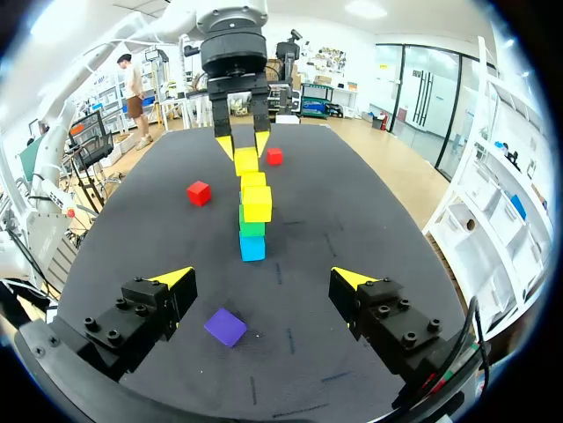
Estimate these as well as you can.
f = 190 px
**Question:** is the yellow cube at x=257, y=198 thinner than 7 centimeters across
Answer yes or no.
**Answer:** yes

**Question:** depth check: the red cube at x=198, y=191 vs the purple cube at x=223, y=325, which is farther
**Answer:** the red cube

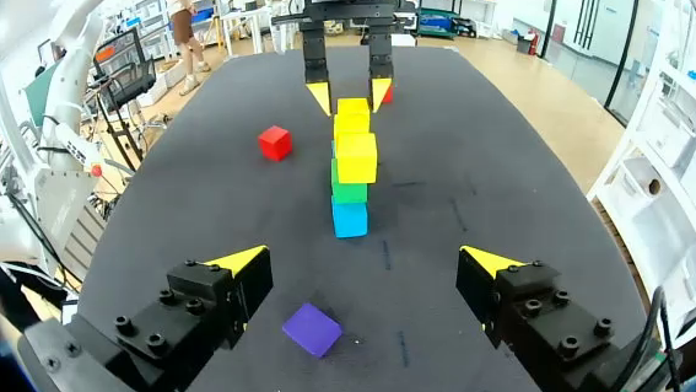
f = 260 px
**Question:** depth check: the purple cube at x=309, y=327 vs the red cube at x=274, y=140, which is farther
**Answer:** the red cube

